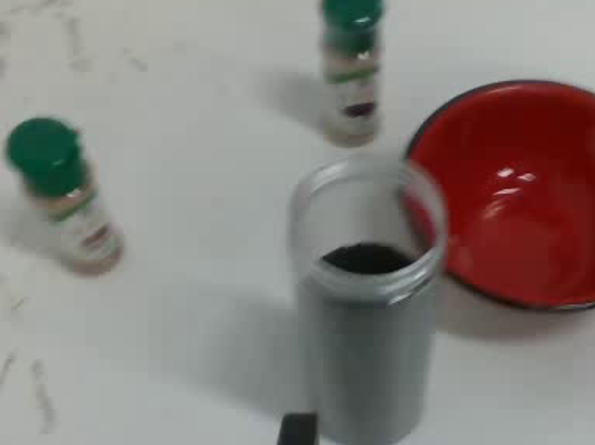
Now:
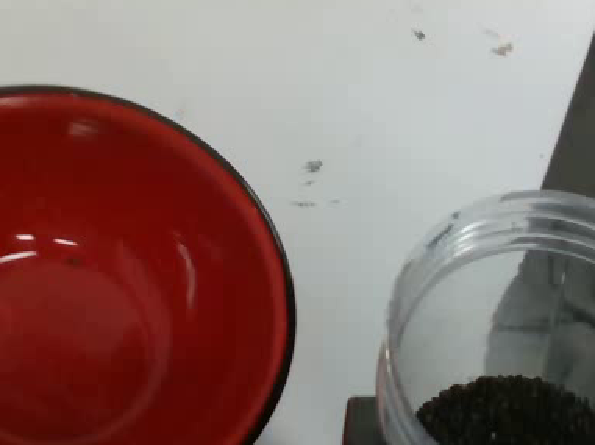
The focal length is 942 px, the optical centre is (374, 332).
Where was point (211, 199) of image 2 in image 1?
out of view
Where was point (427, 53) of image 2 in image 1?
out of view
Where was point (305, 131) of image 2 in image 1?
out of view
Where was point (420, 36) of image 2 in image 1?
out of view
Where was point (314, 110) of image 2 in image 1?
out of view
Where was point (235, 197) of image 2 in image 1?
out of view
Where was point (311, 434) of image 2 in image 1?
out of view
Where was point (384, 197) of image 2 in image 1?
out of view
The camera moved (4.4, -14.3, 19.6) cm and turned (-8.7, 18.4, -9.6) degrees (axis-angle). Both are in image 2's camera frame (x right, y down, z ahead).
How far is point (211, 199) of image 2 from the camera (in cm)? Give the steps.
In image 1: out of view, so can't triangulate
Depth by eye ≈ 34.7 cm
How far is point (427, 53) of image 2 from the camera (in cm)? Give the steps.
In image 1: out of view, so can't triangulate
Depth by eye ≈ 47.1 cm
